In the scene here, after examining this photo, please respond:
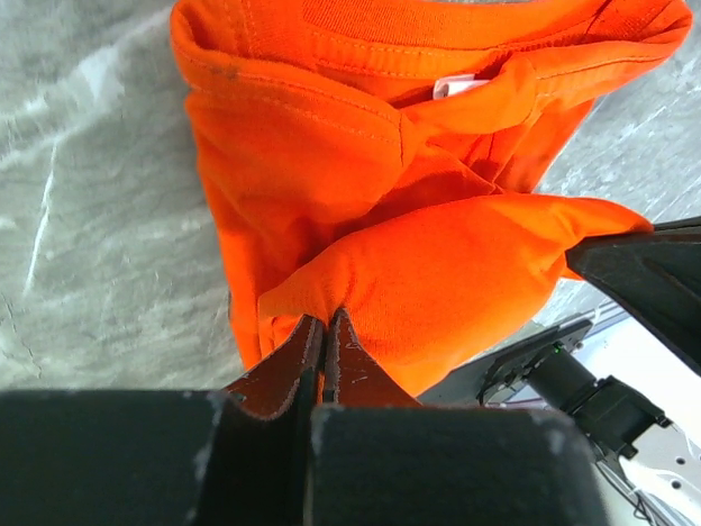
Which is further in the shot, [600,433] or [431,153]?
[600,433]

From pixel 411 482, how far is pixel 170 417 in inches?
0.72

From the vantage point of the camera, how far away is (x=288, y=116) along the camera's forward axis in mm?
139

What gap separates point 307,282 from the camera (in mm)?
142

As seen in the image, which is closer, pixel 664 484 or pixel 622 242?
pixel 622 242

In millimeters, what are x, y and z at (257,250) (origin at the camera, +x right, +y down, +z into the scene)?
(-35, -5, 167)

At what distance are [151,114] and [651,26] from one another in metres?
0.218

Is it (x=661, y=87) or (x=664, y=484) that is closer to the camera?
(x=661, y=87)

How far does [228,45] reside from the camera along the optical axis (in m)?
0.132

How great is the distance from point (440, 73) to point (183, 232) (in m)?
0.120

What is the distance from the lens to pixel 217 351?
226 mm

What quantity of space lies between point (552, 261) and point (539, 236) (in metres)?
0.014

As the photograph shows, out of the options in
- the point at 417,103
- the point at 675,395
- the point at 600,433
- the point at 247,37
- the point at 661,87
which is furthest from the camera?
the point at 675,395

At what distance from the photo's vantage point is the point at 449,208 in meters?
0.177

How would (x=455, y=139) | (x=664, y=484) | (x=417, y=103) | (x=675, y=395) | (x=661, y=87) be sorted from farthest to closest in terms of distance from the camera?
1. (x=675, y=395)
2. (x=664, y=484)
3. (x=661, y=87)
4. (x=455, y=139)
5. (x=417, y=103)

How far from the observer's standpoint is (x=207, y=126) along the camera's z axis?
0.452 feet

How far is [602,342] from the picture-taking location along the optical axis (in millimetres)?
750

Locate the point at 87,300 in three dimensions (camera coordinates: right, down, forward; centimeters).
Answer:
(-10.1, 1.4, 16.7)

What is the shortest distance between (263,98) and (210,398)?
0.118 meters

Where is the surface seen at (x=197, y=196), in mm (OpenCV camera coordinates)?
(-57, -25, 164)

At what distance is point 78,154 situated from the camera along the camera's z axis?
0.133 meters

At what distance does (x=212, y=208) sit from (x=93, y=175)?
0.039 meters

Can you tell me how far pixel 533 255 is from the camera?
0.604 ft
